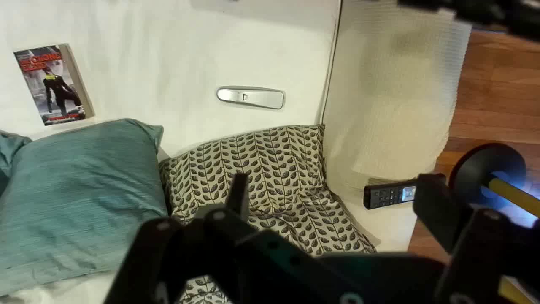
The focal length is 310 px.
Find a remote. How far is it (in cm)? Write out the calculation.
Position in the image: (387, 194)
Endpoints: (389, 183), (392, 205)
Size in pixels = √((392 − 389)² + (205 − 183)²) = 22 px
Physical size ≈ 4.9 cm
Distance = focal length × physical size ÷ size in pixels = 310 × 4.9 ÷ 22 = 69.0 cm
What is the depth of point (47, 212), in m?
0.651
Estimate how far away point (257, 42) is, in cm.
73.9
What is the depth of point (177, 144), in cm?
81.7
